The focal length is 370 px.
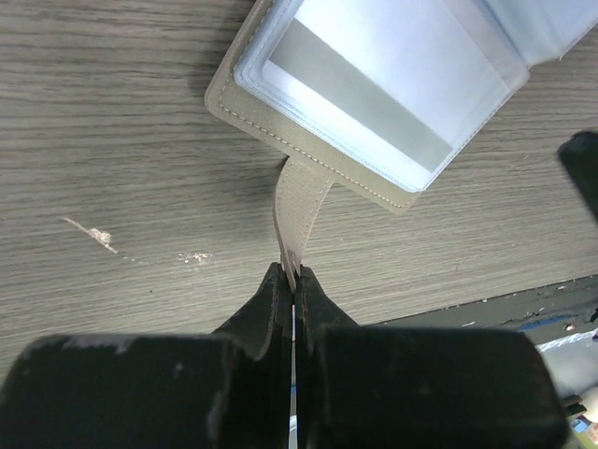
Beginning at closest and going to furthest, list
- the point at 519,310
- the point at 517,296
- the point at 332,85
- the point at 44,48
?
the point at 44,48, the point at 332,85, the point at 517,296, the point at 519,310

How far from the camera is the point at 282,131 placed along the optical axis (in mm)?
126

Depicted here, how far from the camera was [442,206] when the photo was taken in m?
0.19

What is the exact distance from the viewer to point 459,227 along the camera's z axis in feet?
0.68

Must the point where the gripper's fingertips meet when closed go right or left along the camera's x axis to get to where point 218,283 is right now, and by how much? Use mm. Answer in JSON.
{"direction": "left", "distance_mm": 35}

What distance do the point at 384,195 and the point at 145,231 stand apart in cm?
9.9

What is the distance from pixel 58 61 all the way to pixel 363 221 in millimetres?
131

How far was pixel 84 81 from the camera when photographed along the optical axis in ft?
0.33

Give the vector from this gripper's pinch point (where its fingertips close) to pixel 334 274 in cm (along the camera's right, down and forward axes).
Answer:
(2.2, 0.8, 4.8)

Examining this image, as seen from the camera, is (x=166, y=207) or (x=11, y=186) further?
(x=166, y=207)

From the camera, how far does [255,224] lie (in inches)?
6.16

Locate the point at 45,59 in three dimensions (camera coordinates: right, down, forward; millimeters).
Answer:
(-67, -44, 95)

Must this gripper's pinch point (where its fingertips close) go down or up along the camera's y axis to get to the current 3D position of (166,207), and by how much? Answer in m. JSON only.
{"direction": "up", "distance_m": 0.025}

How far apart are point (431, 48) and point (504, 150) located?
8.5 centimetres

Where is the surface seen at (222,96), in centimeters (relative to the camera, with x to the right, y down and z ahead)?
(-2.4, -4.0, 11.2)

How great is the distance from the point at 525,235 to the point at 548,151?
6.9cm

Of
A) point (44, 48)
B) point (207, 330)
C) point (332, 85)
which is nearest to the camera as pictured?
point (44, 48)

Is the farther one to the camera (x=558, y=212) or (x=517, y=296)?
(x=517, y=296)

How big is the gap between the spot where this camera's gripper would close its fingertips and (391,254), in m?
0.08

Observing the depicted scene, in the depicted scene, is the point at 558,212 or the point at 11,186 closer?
the point at 11,186

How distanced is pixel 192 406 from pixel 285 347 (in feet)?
0.16

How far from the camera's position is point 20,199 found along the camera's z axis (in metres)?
0.12

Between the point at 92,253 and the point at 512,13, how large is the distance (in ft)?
0.55

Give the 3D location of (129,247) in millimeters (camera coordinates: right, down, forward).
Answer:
(-67, 8, 143)

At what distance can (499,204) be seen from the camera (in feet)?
0.67

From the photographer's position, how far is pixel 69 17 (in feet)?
0.30

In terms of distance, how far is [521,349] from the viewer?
0.03 meters
